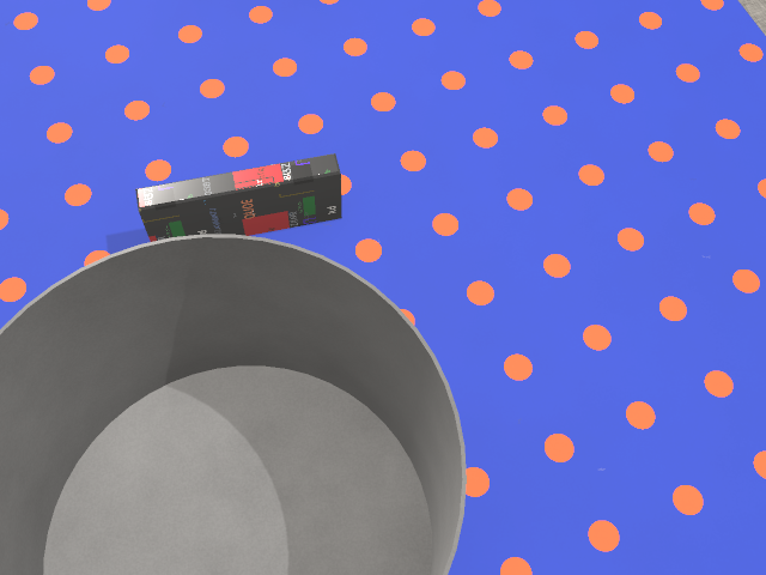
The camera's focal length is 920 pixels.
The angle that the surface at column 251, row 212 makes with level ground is 90 deg.
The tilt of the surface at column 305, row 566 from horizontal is 0 deg.
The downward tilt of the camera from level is 62 deg.
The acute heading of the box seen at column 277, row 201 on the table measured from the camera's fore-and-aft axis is 74 deg.
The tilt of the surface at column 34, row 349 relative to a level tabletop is 90 deg.
